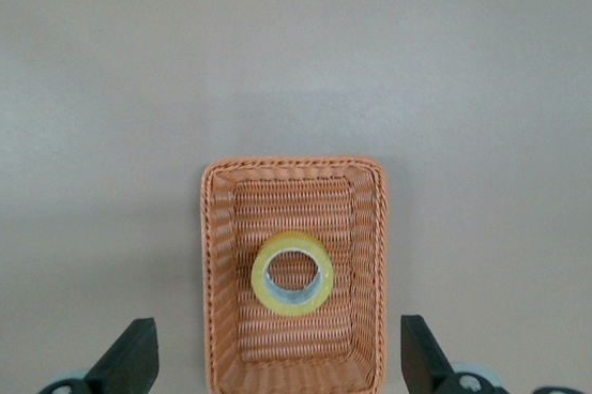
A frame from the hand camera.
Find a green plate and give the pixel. I can't see the green plate here.
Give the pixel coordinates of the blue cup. I can't tell, because I don't see any blue cup.
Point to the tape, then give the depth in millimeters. column 294, row 305, 575 mm
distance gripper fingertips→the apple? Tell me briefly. This photo doesn't show any apple.
